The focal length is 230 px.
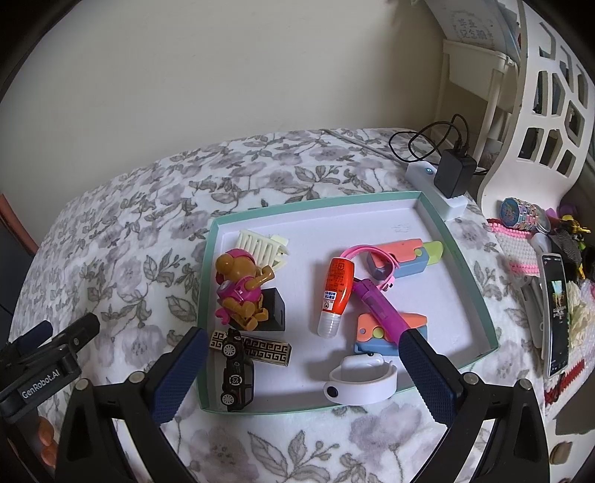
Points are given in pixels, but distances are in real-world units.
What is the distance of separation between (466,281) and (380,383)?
161mm

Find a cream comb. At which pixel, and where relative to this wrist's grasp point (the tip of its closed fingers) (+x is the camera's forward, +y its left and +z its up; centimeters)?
(260, 243), offset (8.9, 4.1, 5.4)

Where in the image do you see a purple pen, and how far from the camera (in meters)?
(375, 305), 0.194 meters

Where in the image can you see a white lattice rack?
[539,123]

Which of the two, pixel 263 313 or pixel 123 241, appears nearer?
pixel 263 313

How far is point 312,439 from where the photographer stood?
0.520ft

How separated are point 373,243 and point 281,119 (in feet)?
1.34

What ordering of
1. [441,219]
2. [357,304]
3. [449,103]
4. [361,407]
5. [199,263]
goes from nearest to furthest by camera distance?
1. [361,407]
2. [357,304]
3. [441,219]
4. [199,263]
5. [449,103]

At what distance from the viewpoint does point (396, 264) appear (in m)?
0.21

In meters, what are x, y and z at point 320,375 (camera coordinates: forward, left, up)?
(0.193, -0.017, -0.105)

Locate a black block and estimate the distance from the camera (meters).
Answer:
(275, 310), 0.191 meters

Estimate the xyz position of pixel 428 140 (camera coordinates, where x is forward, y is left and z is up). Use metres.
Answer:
(0.432, -0.306, 0.291)

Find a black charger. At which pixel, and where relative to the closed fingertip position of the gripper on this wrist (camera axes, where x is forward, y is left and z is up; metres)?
(453,175), offset (0.113, -0.204, 0.153)

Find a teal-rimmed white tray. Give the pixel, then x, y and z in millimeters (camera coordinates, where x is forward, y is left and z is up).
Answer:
(208, 260), at (252, 109, 1)

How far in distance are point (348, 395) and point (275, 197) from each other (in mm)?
275

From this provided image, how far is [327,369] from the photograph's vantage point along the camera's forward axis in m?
0.20

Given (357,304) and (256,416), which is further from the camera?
(357,304)

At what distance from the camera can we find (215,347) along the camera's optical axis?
0.20 meters

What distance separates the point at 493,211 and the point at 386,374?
366 millimetres

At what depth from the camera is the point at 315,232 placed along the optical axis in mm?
288

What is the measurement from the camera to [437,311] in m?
0.21

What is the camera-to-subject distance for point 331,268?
0.22m

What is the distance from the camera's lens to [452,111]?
1.302ft
